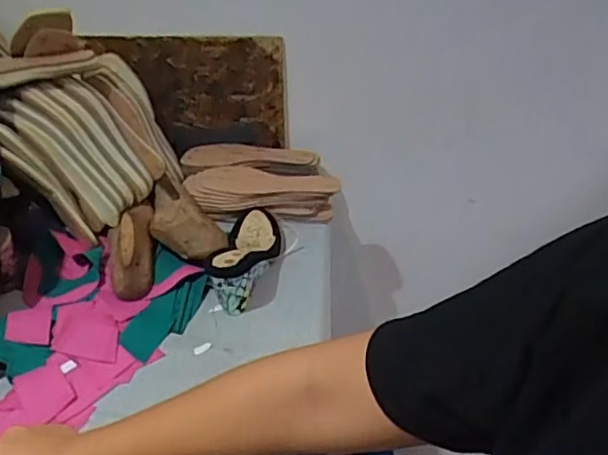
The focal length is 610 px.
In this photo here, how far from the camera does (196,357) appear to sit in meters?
0.789

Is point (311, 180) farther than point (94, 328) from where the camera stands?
Yes

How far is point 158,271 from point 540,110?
2.244 feet

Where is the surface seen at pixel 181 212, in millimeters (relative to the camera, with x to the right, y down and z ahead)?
(-188, -23, 929)

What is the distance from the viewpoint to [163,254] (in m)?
0.927

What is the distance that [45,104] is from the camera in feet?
2.883

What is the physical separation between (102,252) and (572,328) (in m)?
0.820

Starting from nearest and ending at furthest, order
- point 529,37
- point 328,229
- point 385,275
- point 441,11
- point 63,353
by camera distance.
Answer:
point 441,11 < point 63,353 < point 529,37 < point 328,229 < point 385,275

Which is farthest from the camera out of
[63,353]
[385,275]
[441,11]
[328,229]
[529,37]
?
[385,275]

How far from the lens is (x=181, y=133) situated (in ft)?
3.556

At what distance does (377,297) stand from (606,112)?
0.574 m

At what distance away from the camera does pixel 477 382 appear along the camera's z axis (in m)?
0.291

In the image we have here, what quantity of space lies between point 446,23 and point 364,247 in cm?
58.2

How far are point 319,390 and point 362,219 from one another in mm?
757

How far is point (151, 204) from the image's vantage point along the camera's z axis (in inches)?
39.92

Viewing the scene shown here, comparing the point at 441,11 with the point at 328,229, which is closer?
the point at 441,11

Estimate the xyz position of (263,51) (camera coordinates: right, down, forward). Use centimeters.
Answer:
(-6.4, -27.6, 95.0)

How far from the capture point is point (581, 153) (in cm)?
115.7

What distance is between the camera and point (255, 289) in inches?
34.32

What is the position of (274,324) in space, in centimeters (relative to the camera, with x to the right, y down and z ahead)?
(-4.2, 13.6, 84.7)

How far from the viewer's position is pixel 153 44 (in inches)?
37.22

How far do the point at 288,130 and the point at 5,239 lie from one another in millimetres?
488

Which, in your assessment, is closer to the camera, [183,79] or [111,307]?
[111,307]
